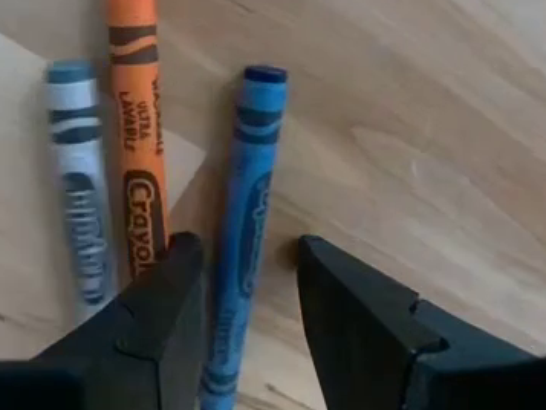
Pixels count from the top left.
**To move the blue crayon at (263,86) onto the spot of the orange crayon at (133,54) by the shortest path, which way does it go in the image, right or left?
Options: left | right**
left

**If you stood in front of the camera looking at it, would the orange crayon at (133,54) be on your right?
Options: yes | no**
yes

